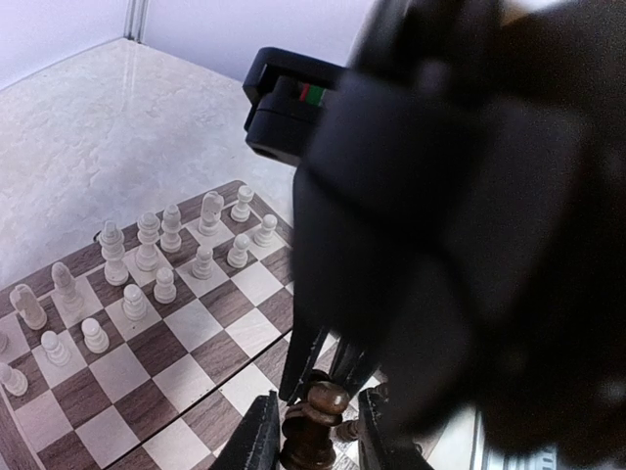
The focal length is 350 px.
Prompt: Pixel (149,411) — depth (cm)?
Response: 17.1 cm

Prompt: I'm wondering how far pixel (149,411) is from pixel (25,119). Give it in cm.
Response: 38.2 cm

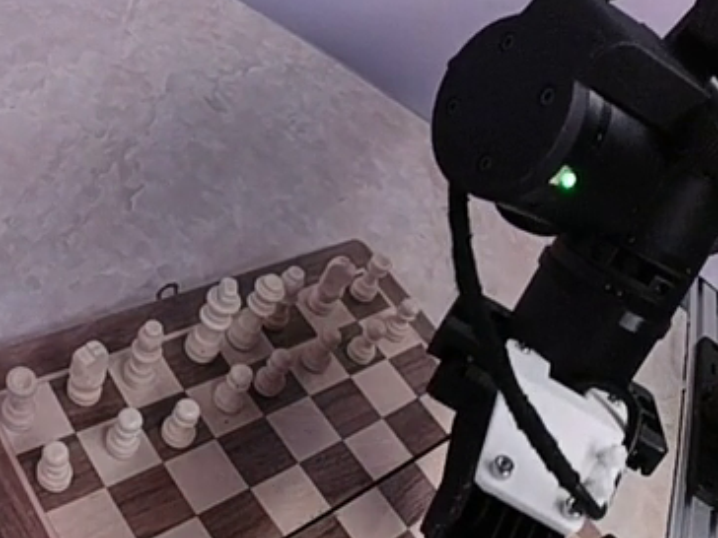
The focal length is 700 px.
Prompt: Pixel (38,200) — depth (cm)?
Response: 40.3 cm

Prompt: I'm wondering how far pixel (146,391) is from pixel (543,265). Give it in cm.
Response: 19.6 cm

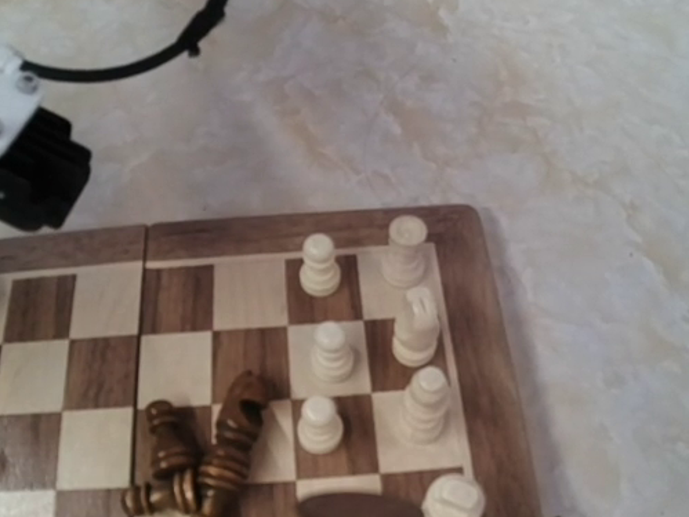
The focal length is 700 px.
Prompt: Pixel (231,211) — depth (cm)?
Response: 33.3 cm

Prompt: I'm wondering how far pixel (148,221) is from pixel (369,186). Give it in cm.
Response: 10.8 cm

